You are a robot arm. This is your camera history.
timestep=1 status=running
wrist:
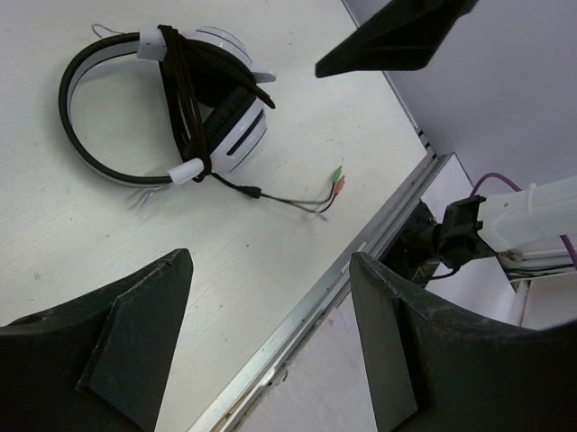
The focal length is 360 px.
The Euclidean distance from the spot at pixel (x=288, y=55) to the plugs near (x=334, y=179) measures 20.2 centimetres.
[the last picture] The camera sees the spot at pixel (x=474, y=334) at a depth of 6.0 centimetres.
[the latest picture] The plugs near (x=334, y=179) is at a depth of 54.0 centimetres.
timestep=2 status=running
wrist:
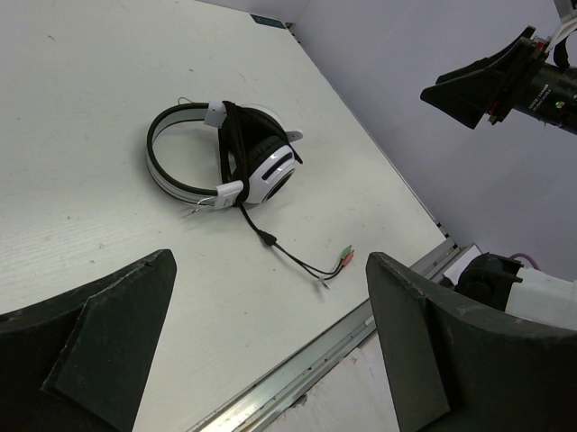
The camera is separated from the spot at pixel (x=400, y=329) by 10.8 centimetres.
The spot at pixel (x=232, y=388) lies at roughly 36.7 centimetres from the camera.
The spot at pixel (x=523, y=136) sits 69.4 centimetres from the camera.
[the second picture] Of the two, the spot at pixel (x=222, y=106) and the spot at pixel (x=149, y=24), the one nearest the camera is the spot at pixel (x=222, y=106).
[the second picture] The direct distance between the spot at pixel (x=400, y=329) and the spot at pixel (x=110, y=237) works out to 35.4 centimetres.
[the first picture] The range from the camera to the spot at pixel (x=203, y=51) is 34.3 centimetres.
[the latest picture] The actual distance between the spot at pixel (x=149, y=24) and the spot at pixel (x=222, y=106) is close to 26.9 centimetres.
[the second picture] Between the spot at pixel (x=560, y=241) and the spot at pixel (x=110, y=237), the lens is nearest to the spot at pixel (x=110, y=237).
